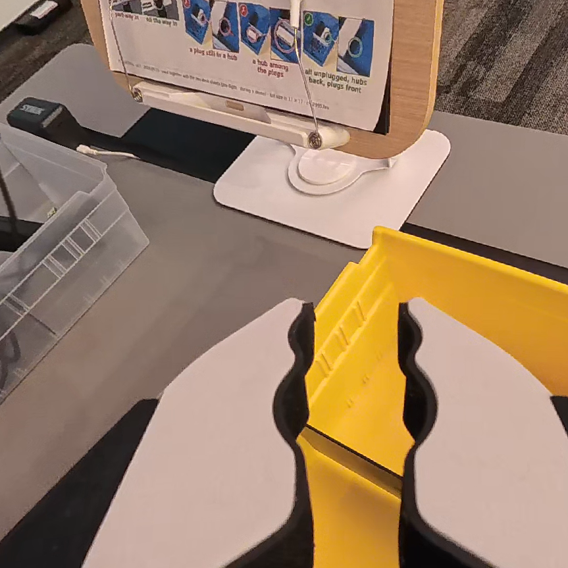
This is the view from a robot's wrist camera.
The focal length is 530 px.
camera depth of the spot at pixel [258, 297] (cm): 51
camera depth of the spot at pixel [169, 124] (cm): 73
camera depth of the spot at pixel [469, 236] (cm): 47
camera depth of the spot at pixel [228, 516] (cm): 7
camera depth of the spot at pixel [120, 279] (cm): 58
